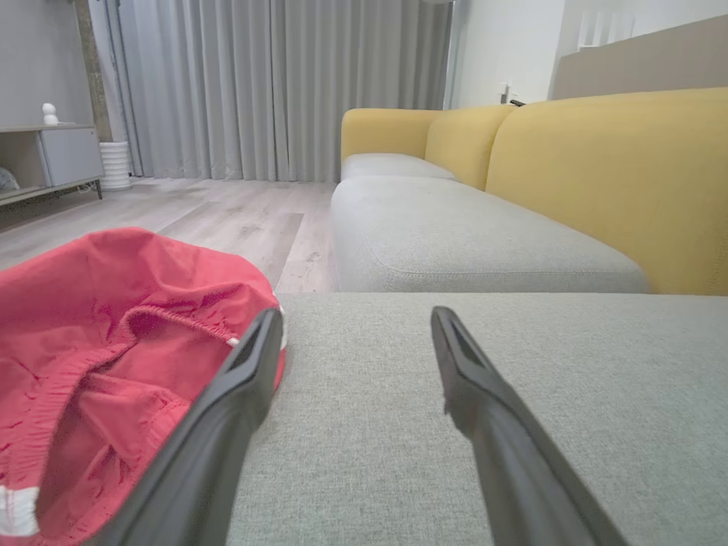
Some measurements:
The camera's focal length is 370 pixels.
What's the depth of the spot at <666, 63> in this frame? 1.12 m
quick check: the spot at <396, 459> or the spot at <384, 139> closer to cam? the spot at <396, 459>
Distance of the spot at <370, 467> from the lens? 0.21 m
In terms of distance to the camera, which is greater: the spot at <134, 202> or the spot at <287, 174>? the spot at <287, 174>
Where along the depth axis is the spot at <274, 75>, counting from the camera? 3.37 m
